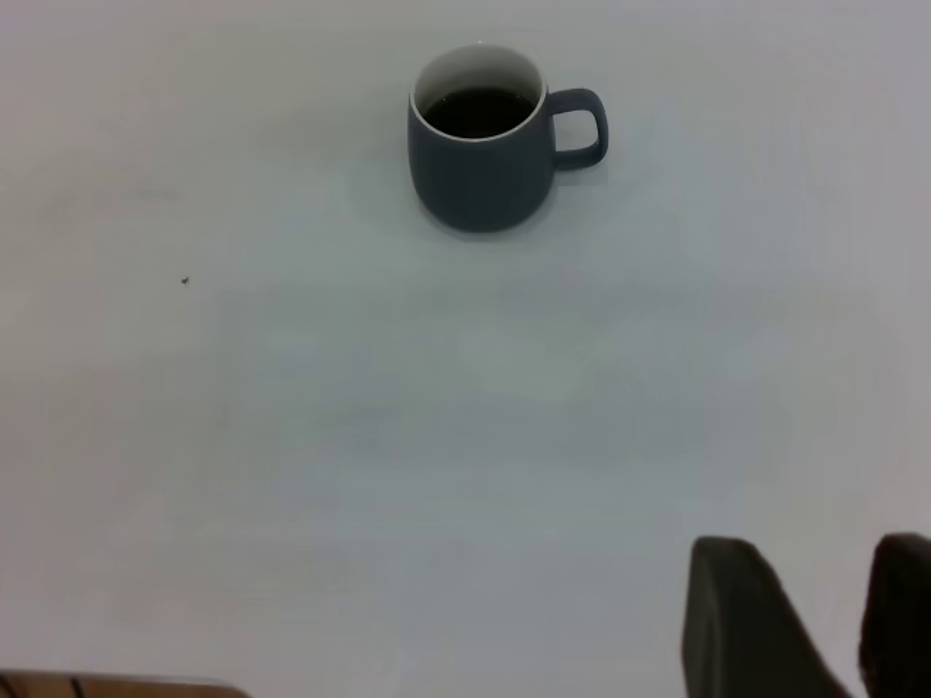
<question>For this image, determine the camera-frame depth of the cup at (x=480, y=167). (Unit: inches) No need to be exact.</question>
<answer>About 21 inches.</answer>
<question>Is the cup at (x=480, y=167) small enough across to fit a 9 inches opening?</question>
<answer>Yep.</answer>
